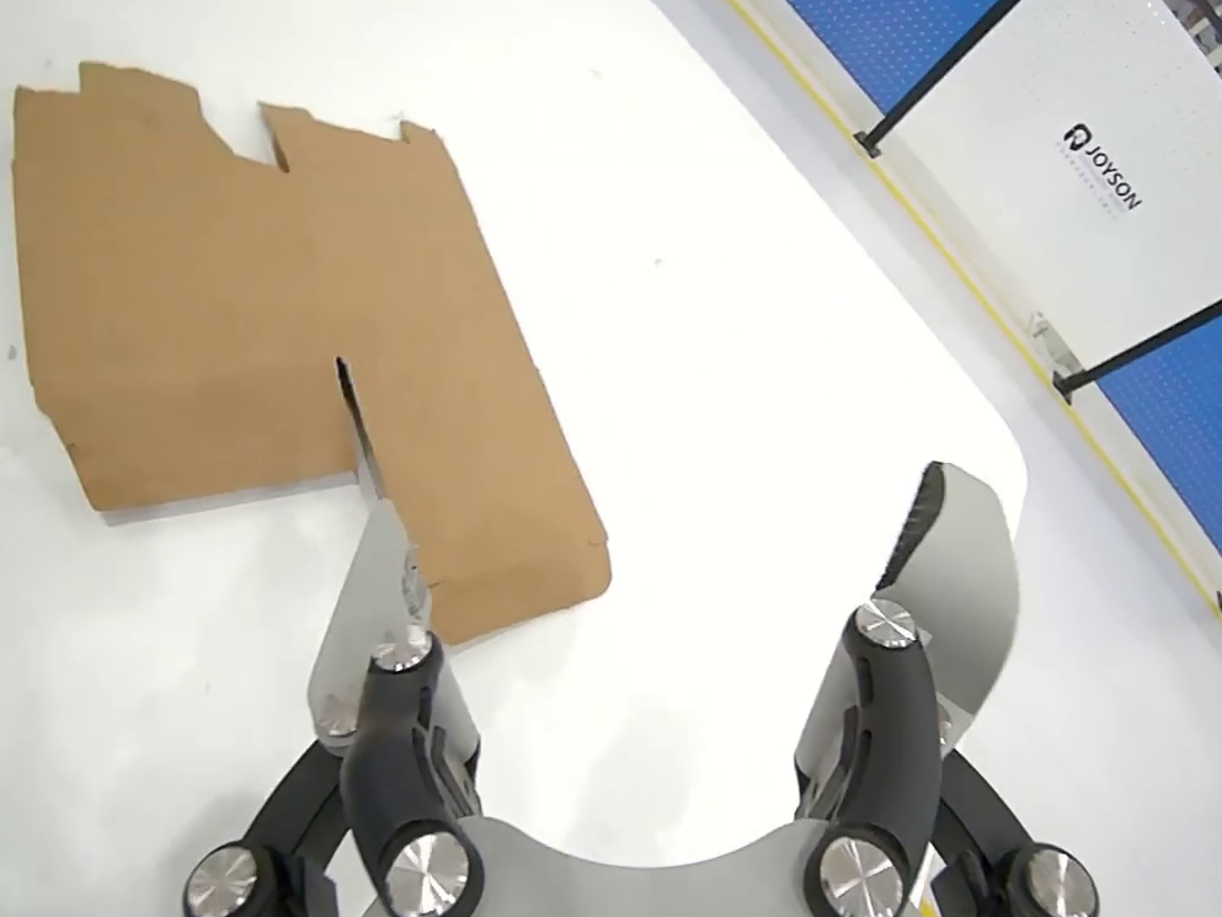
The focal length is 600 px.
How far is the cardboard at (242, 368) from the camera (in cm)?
20.6
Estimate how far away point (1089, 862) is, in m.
1.475
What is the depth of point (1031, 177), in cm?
226.5
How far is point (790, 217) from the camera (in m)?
0.437
